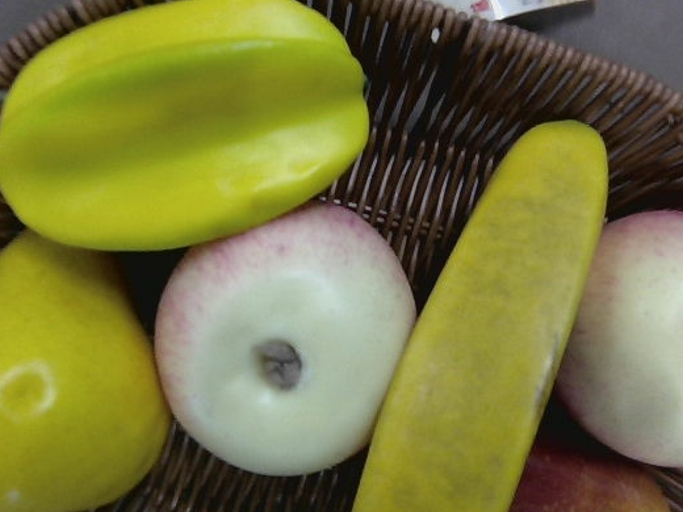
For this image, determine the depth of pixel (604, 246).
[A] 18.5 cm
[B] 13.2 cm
A
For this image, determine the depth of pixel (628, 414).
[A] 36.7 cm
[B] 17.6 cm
B
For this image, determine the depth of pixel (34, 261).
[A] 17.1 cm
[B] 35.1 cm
A
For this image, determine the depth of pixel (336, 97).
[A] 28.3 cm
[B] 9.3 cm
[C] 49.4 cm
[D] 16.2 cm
D
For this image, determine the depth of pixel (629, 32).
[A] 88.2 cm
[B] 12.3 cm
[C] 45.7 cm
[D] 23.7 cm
D
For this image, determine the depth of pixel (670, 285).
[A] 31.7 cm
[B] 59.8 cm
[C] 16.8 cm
C
